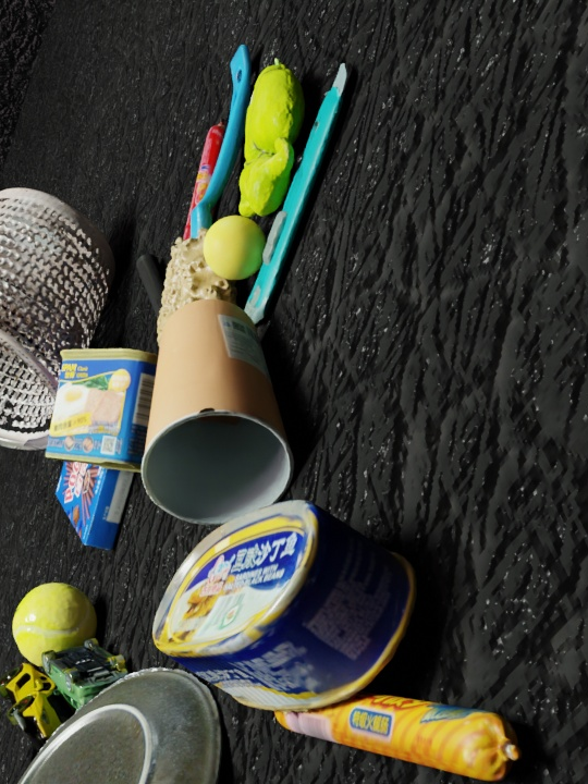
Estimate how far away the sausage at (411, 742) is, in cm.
37.4
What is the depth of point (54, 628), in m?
0.750
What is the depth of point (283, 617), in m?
0.401
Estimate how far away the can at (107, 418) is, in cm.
74.6
